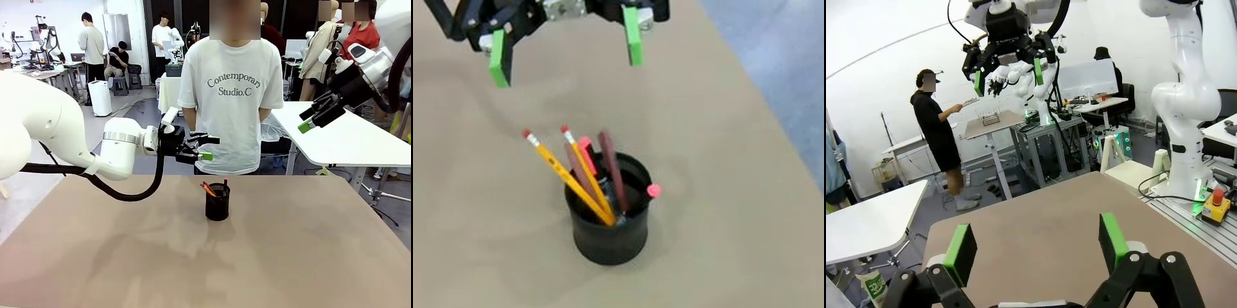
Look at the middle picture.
camera to the spot at [817, 128] distance pls
[centimetres] Tell me briefly.
Answer: Looks like 180.5 centimeters.
Of the pens at pixel [589, 176] and the spot at [785, 3], which is a longer way from the camera? Tell me briefly.
Answer: The spot at [785, 3] sits farther back.
Is the spot at [476, 23] at less than 15 centimeters from the camera?
Answer: no
What's the camera's distance to the spot at [716, 289]? [centimetres] Tell me briefly.
Answer: Roughly 51.4 centimeters from the viewpoint.
